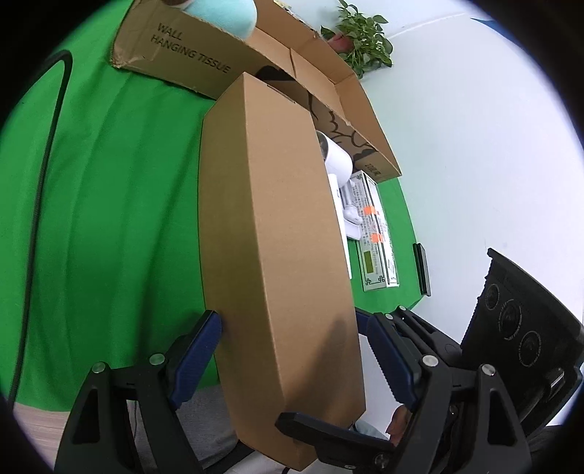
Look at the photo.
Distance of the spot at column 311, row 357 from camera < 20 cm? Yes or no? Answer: Yes
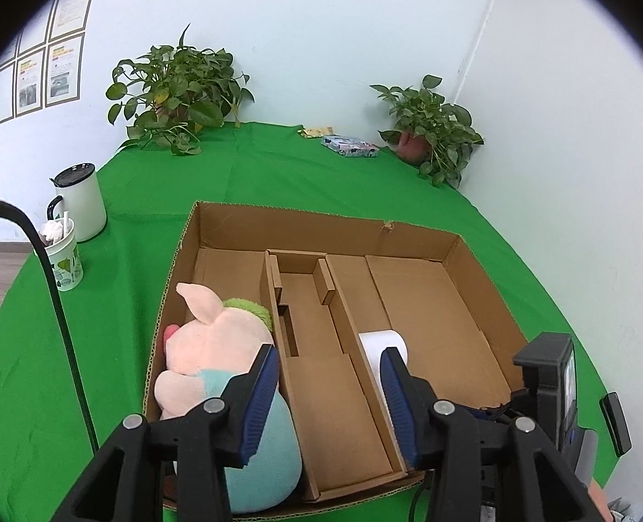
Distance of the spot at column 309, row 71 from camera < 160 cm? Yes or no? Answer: Yes
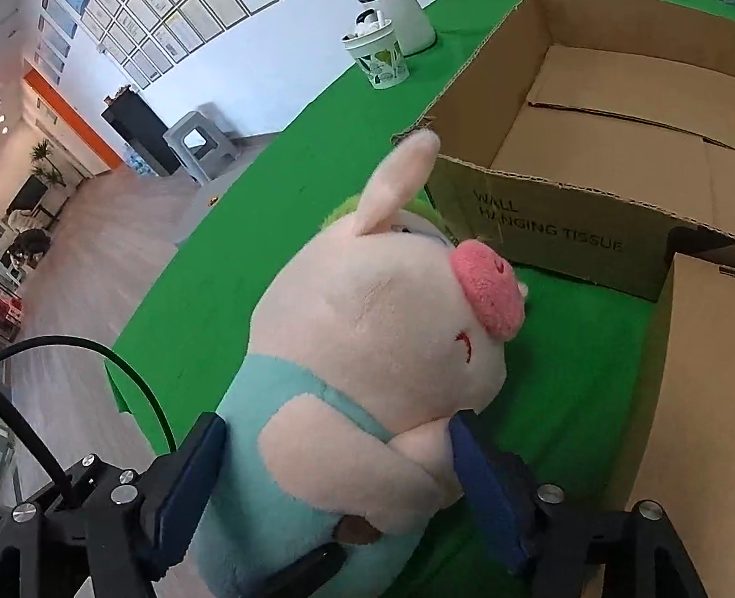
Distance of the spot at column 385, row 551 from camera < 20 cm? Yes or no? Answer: Yes
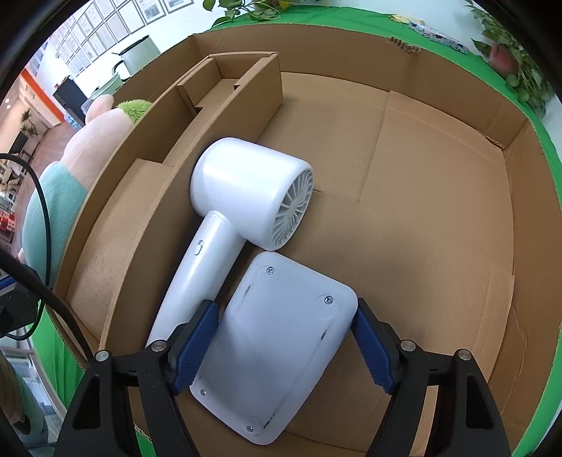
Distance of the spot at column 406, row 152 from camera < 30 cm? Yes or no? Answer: Yes
